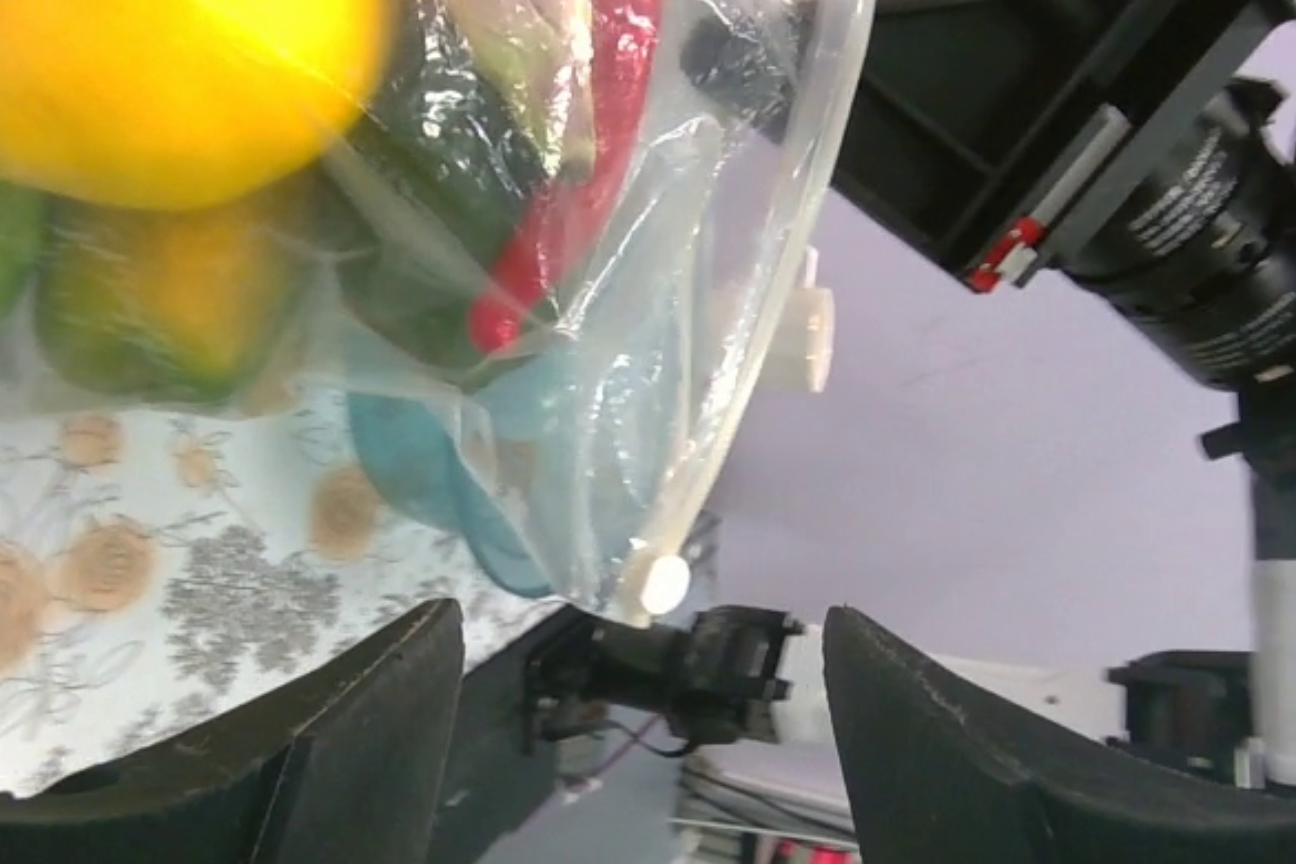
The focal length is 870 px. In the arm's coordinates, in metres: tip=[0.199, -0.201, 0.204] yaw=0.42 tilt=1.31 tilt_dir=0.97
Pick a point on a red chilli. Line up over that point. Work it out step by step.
Red chilli: pixel (563, 222)
Going straight down, the gripper lands: left of the picture
Gap right in the picture ≈ 0.029 m
Gap up in the picture ≈ 0.064 m
Picture right, in the arm's axes = (cos(yaw), sin(yaw)) = (cos(0.42), sin(0.42)) = (0.913, 0.408)
Picture up, in the arm's axes = (-sin(yaw), cos(yaw)) = (-0.408, 0.913)
Move = gap right × picture right + gap up × picture up = 0.029 × (0.913, 0.408) + 0.064 × (-0.408, 0.913) = (0.000, 0.070) m
Goal = tip + move = (0.199, -0.201) + (0.000, 0.070) = (0.199, -0.131) m
Distance to move = √(0.000² + 0.070²) = 0.070 m
Lined up before the move (within 0.02 m)? 0.070 ≥ 0.02, so no
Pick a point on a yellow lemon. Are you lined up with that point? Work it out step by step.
Yellow lemon: pixel (156, 94)
Going straight down, the gripper lands: left of the picture
Gap right in the picture ≈ -0.018 m, after correcting for the viewing angle (in raw pixels, the point is right of the landing spot)
Gap up in the picture ≈ 0.082 m
Picture right, in the arm's axes = (cos(yaw), sin(yaw)) = (cos(0.42), sin(0.42)) = (0.913, 0.408)
Picture up, in the arm's axes = (-sin(yaw), cos(yaw)) = (-0.408, 0.913)
Move = gap right × picture right + gap up × picture up = -0.018 × (0.913, 0.408) + 0.082 × (-0.408, 0.913) = (-0.050, 0.068) m
Goal = tip + move = (0.199, -0.201) + (-0.050, 0.068) = (0.149, -0.133) m
Distance to move = √((-0.050)² + 0.068²) = 0.084 m
Lined up (within 0.02 m)? 0.084 ≥ 0.02, so no
